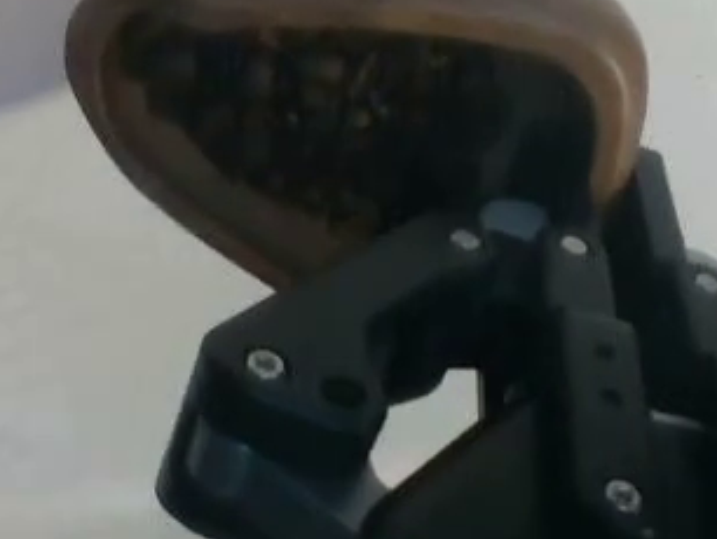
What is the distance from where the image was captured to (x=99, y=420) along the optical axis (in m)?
0.485

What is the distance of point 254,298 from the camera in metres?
0.479

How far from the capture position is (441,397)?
22.27 inches

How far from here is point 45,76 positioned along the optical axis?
322mm

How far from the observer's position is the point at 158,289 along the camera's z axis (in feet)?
1.496

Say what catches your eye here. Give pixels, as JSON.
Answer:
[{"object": "cup", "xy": [345, 108]}]

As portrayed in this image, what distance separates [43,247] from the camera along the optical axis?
42.3 cm
